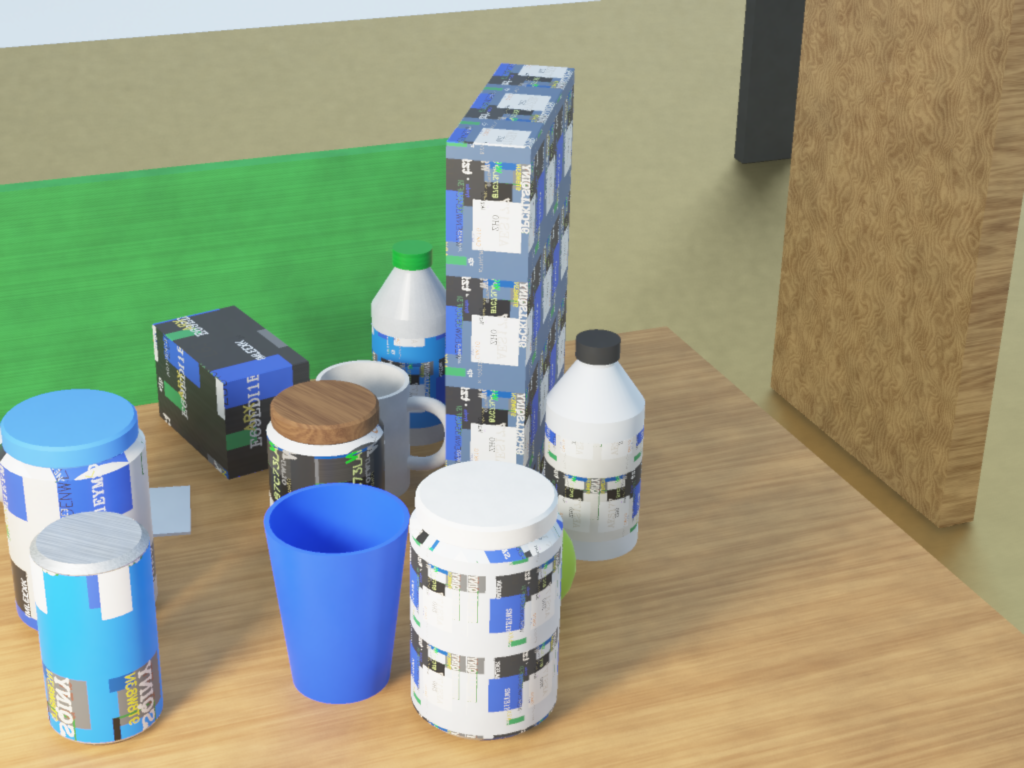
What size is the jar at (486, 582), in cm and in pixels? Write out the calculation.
Physical size ≈ 16.0 cm
Endpoints: (486, 461), (486, 739)
Size in the image = 739 - 461 = 278 px
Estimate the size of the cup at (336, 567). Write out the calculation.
Physical size ≈ 13.2 cm
Endpoints: (336, 483), (336, 703)
Size in the image = 703 - 483 = 220 px
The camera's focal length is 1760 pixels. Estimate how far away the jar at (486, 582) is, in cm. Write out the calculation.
Depth = focal length × physical size / size in the image = 1760 × 16.0 / 278 = 101.3 cm
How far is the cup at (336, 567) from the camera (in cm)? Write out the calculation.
Depth = focal length × physical size / size in the image = 1760 × 13.2 / 220 = 105.6 cm
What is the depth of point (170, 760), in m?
1.004
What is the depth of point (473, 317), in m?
1.149
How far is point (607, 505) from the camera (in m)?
1.190
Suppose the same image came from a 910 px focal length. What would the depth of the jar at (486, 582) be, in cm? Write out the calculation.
Depth = focal length × physical size / size in the image = 910 × 16.0 / 278 = 52.4 cm
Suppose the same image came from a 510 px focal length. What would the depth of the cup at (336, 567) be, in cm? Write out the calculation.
Depth = focal length × physical size / size in the image = 510 × 13.2 / 220 = 30.6 cm
